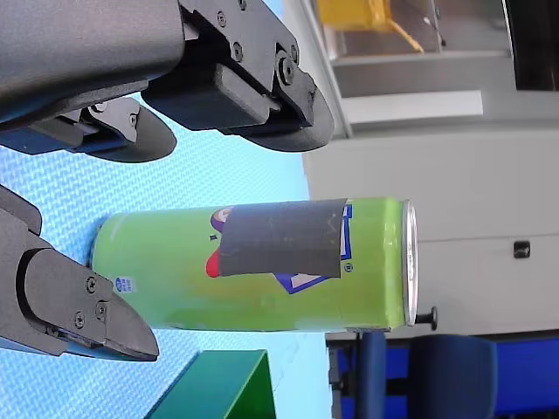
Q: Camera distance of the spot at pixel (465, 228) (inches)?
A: 98.3
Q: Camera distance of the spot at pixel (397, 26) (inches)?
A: 89.5
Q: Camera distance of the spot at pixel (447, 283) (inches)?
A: 101.3
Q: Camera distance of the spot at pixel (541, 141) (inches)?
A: 91.1
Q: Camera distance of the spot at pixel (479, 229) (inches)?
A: 97.5
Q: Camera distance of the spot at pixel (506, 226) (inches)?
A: 96.0
